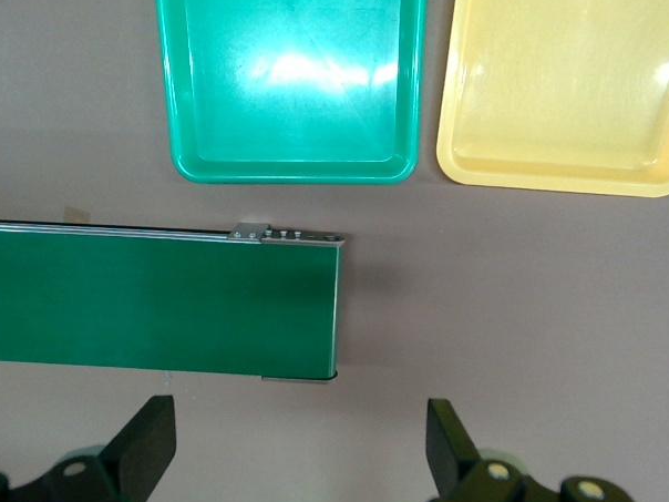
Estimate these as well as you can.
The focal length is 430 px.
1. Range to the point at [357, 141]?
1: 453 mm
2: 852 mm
1
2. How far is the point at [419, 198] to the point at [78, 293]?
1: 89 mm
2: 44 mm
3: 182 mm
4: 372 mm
4
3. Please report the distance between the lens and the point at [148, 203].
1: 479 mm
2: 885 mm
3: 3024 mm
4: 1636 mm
1
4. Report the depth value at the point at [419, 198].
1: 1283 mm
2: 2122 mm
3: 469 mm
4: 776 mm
3
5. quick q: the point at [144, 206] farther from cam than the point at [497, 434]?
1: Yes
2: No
2
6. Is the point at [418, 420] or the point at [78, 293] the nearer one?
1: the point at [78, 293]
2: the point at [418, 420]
1
